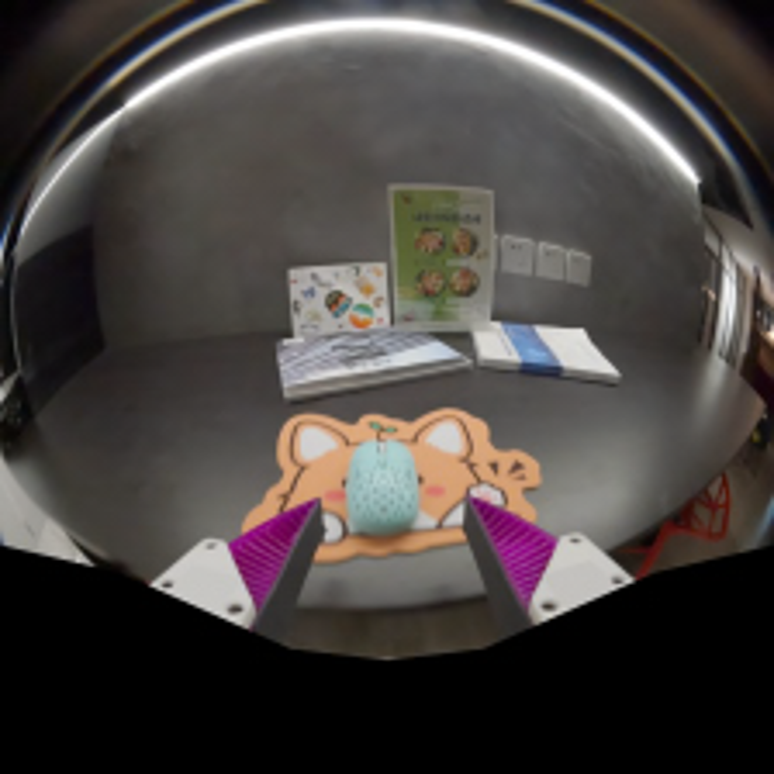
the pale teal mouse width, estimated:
2 in
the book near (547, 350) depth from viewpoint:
21 in
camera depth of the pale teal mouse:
9 in
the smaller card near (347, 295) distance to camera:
25 in
